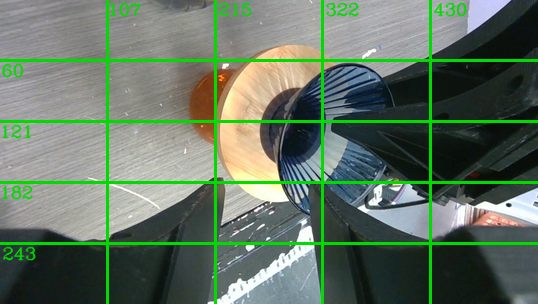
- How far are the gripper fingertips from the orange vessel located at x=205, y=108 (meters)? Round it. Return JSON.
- {"answer_m": 0.18}
